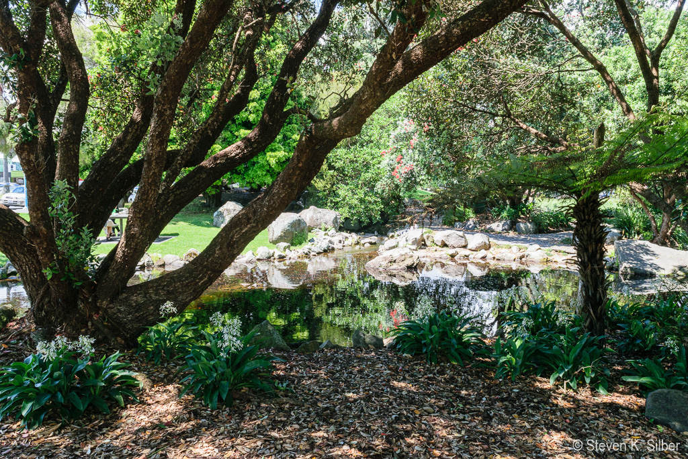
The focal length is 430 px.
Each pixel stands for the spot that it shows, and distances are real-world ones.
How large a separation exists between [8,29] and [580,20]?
1176cm

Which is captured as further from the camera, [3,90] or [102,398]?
[3,90]

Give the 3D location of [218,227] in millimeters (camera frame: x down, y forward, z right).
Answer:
(-85, 18047, -5315)

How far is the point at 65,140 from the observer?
4.55m

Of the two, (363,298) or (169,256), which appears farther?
(169,256)

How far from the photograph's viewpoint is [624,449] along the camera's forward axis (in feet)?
9.66

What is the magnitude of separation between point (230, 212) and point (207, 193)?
4854mm

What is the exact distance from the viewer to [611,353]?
15.6ft

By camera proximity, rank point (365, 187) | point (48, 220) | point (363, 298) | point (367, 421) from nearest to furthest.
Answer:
point (367, 421) → point (48, 220) → point (363, 298) → point (365, 187)

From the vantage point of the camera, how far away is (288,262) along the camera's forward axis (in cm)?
1274

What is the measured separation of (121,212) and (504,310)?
1360cm

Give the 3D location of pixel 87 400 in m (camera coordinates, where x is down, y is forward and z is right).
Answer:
(1.30, 3.25, -1.95)

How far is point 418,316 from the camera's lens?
5.37m

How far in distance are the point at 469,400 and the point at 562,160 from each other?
272 cm

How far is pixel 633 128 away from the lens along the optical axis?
13.7 ft

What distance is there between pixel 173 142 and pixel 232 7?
11.6 metres

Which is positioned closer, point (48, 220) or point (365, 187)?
point (48, 220)

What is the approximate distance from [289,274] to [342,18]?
20.2 ft

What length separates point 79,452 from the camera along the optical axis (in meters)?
2.83

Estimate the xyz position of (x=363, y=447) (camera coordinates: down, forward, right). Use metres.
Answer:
(1.49, 2.93, 0.13)

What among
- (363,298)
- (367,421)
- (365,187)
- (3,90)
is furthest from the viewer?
(365,187)

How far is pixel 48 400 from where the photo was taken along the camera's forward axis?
124 inches

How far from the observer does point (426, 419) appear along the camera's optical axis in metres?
3.37
